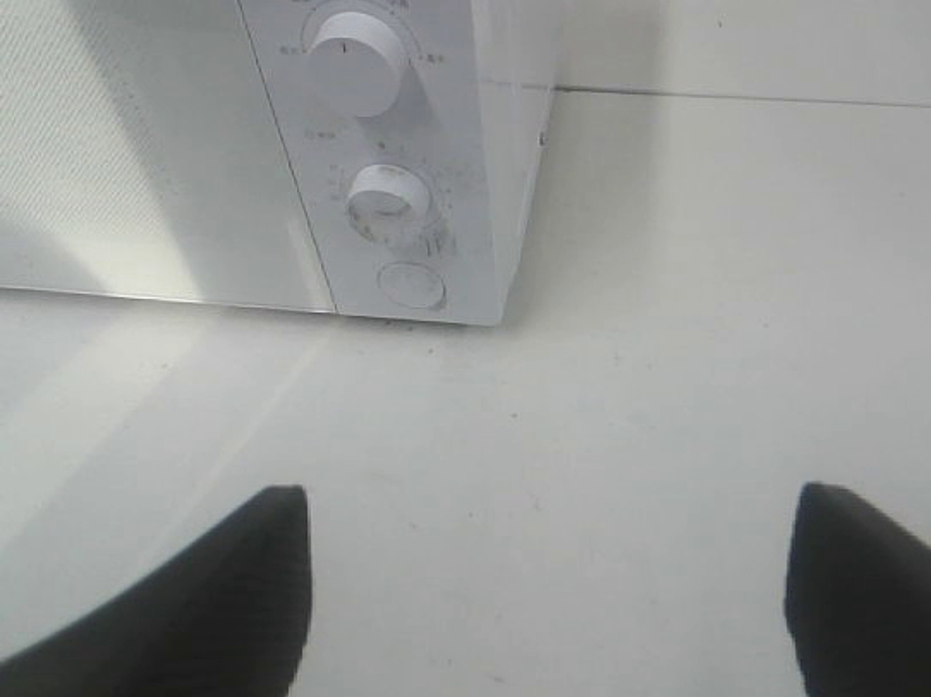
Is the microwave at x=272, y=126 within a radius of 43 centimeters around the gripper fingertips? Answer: yep
